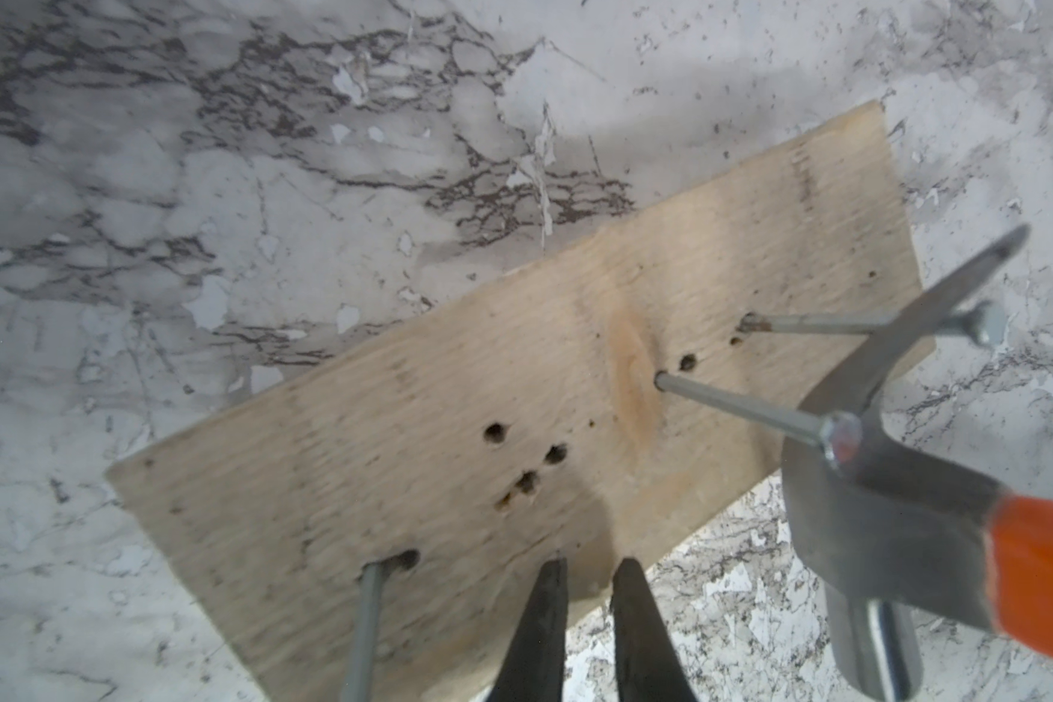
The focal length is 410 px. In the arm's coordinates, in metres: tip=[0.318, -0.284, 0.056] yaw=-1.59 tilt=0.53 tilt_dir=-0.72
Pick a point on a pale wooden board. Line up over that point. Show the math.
Pale wooden board: at (353, 467)
Spot straight below the gripper: (582, 577)
Offset right in the image ~ -0.047 m
Offset up in the image ~ 0.031 m
Image right, in the arm's axes = (cos(yaw), sin(yaw)) = (cos(-1.59), sin(-1.59)) = (-0.019, -1.000)
Image up, in the arm's axes = (-sin(yaw), cos(yaw)) = (1.000, -0.019)
Move = offset right * image right + offset up * image up = -0.047 * (-0.019, -1.000) + 0.031 * (1.000, -0.019) = (0.032, 0.046) m
Target = tip + move = (0.318, -0.284) + (0.032, 0.046) = (0.350, -0.238) m
Distance to move = sqrt(0.032**2 + 0.046**2) = 0.056 m
Already lined up (within 0.02 m)? 0.056 >= 0.02, so no
